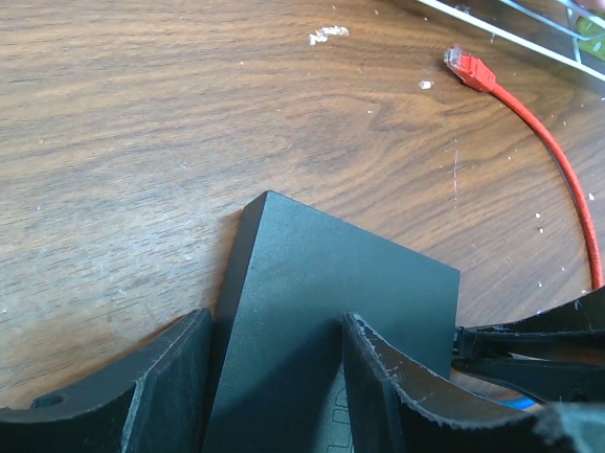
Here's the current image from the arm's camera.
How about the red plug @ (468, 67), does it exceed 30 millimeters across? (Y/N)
N.
